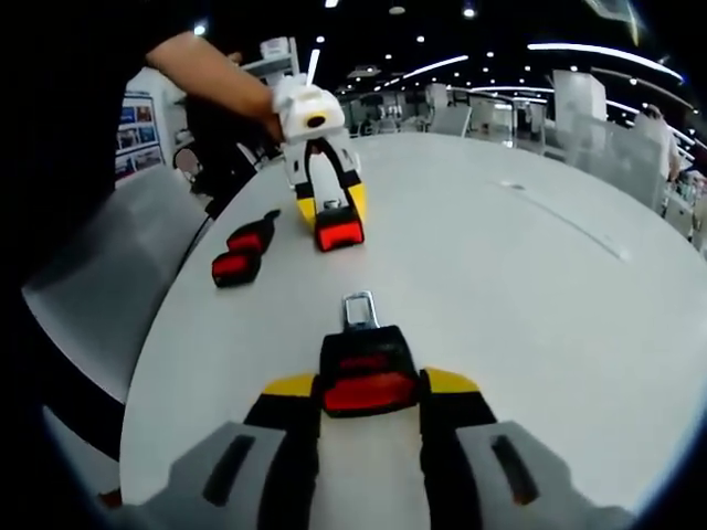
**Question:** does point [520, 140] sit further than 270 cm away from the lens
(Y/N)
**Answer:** Y

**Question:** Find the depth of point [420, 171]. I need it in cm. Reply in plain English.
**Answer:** Approximately 49.8 cm.

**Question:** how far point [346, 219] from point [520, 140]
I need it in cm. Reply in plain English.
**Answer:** Roughly 655.8 cm.

